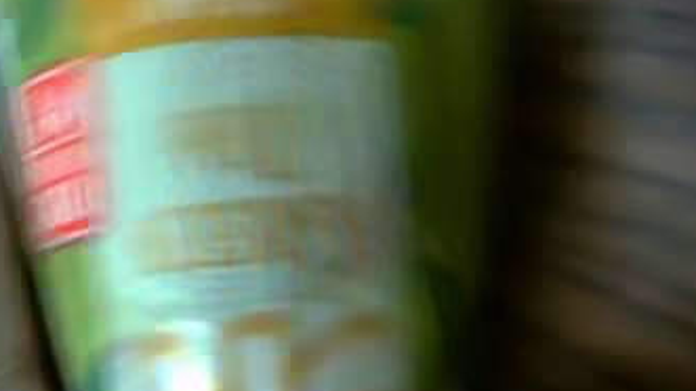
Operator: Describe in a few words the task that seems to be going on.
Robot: Unclear, perhaps handling a packaged item
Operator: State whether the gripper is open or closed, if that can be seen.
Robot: The gripper can't be made out clearly enough to tell whether it is open or closed.
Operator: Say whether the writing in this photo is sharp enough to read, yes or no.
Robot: No, it is too blurry to read.
Operator: Depth of the spot at (x=249, y=200) from the viewer (meters)? Just the number.
Robot: 0.064
Operator: Along the viewing direction, how far away is the spot at (x=501, y=95) (meters)? Just the number.
Robot: 0.103
